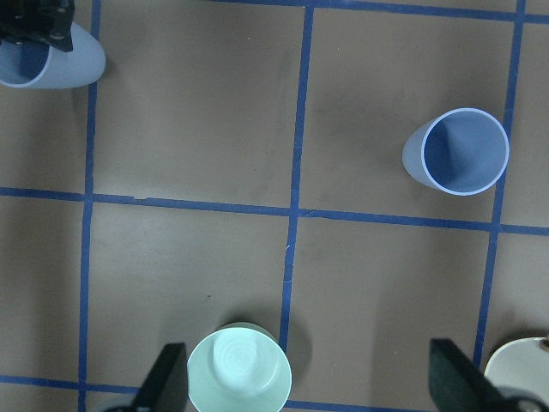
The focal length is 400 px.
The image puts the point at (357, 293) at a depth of 479 mm.
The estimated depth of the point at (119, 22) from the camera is 455 mm.
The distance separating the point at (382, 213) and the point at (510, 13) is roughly 265 mm.
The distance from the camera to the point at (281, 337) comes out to 486 mm.
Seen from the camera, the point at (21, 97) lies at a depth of 465 mm.
